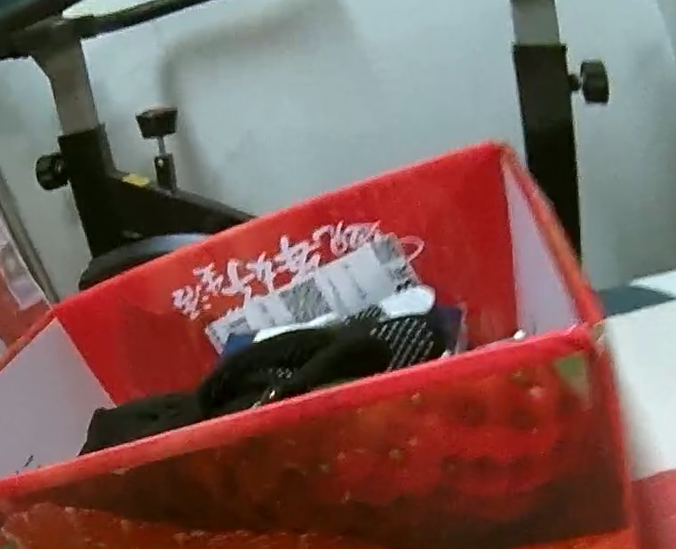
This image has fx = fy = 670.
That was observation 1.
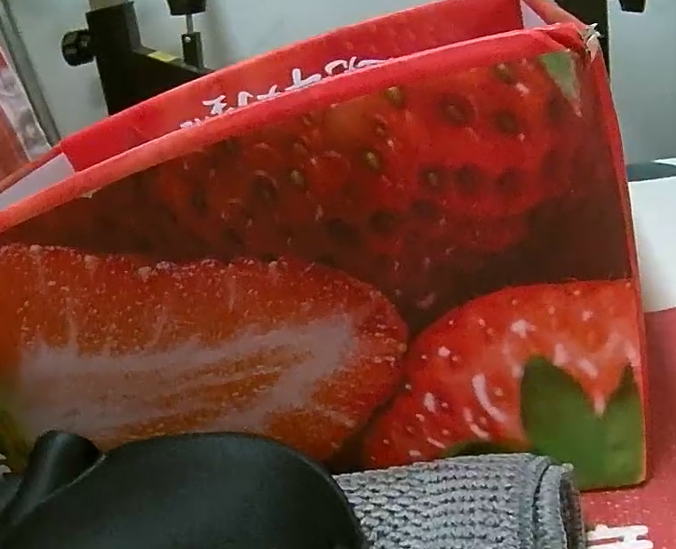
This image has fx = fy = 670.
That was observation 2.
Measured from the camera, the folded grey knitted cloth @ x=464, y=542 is 14.0 centimeters away.
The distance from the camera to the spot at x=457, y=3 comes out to 32.2 centimeters.
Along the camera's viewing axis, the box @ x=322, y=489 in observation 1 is 15.4 centimeters out.
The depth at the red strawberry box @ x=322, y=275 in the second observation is 16.0 centimeters.
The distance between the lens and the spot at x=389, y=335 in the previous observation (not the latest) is 25.0 centimeters.
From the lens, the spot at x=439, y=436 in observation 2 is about 17.6 centimeters away.
